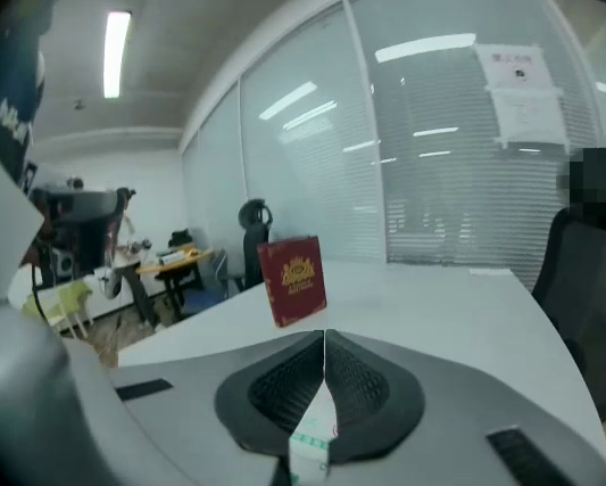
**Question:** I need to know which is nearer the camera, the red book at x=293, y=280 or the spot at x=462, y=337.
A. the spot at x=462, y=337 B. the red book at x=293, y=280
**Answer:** A

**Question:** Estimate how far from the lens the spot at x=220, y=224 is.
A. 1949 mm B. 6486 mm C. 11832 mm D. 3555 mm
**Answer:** A

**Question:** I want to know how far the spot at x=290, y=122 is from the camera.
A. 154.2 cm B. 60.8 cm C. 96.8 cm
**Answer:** C

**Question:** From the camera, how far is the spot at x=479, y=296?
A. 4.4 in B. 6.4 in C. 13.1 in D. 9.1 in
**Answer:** C

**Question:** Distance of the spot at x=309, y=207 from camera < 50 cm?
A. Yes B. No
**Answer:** B

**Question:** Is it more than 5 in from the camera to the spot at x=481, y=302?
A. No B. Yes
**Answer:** B

